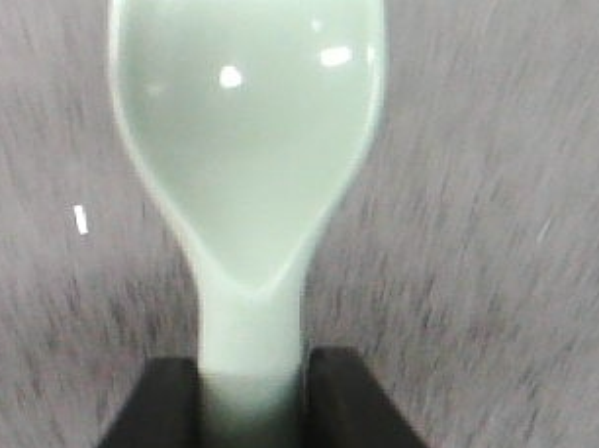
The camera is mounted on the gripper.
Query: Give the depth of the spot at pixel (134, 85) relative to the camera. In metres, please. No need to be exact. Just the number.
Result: 0.13
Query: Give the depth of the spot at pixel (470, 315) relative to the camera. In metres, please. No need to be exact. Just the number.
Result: 0.32
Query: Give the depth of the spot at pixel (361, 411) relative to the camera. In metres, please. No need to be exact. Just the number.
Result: 0.10
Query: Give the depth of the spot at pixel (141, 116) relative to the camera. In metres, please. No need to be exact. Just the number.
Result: 0.13
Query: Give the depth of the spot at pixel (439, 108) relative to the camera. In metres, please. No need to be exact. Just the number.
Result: 0.33
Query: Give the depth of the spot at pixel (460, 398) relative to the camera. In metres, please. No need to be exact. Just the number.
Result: 0.31
